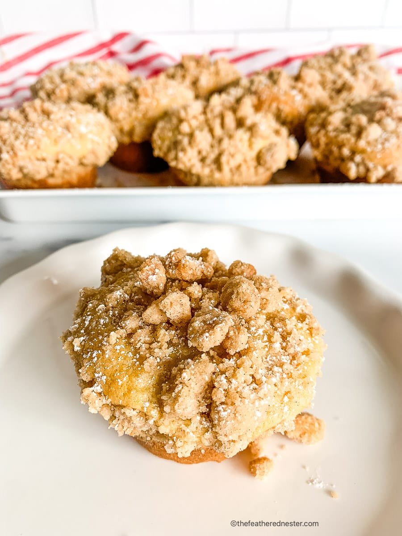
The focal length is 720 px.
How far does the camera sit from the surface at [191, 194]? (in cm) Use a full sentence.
In camera coordinates, the surface at [191, 194] has a depth of 32.1 centimeters.
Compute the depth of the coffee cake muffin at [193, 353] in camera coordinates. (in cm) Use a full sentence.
In camera coordinates, the coffee cake muffin at [193, 353] has a depth of 22.1 centimeters.
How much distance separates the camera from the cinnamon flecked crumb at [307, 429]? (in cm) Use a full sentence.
The camera is separated from the cinnamon flecked crumb at [307, 429] by 24.3 centimeters.
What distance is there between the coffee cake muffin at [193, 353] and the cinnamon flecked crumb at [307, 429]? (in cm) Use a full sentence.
In the real scene, the coffee cake muffin at [193, 353] and the cinnamon flecked crumb at [307, 429] are separated by 5.2 centimeters, point to point.
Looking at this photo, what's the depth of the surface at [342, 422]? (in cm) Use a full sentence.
The camera sees the surface at [342, 422] at a depth of 24.8 centimeters.
